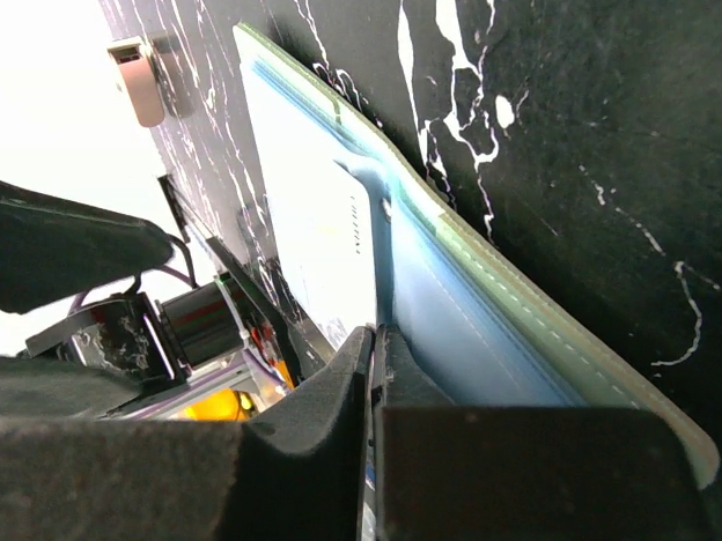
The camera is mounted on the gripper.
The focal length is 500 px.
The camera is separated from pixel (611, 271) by 0.069 metres.
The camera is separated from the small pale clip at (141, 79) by 0.369 metres.
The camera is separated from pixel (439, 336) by 0.113 metres.
